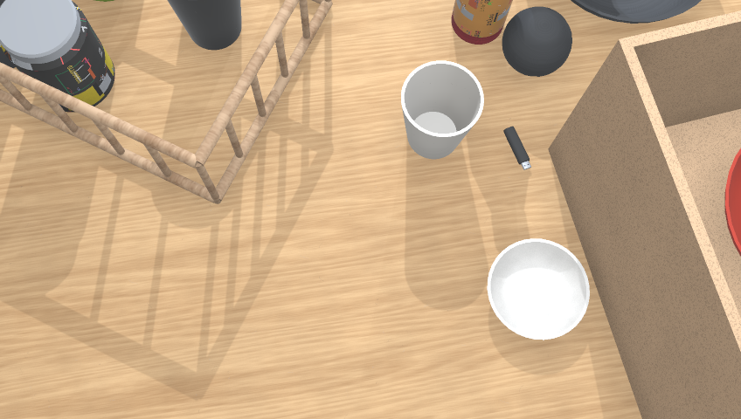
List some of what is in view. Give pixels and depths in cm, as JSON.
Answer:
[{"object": "ball", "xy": [536, 41], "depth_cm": 76.0}, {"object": "cup", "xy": [439, 106], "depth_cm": 79.2}]

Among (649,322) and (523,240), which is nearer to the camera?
(649,322)

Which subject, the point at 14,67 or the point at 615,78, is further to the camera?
the point at 14,67

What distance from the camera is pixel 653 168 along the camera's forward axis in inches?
22.92

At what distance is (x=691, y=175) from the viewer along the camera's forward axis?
789 millimetres

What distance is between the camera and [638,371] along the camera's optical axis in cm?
70.6

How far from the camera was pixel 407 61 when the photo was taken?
2.692 ft

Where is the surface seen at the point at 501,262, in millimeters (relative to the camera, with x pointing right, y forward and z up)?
(119, 749, -48)

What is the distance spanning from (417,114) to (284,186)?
0.479 ft

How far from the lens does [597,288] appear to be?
75.7cm

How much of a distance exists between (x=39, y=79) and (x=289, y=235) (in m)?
0.261

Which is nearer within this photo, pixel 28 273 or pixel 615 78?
pixel 615 78

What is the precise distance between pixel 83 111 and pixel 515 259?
0.401 meters

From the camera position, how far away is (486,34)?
2.652 feet

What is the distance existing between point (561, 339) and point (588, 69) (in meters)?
0.274

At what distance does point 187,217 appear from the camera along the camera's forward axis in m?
0.769

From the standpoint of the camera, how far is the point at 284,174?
78.3 cm

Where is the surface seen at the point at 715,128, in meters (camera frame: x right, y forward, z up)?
(0.338, 0.804, 0.079)
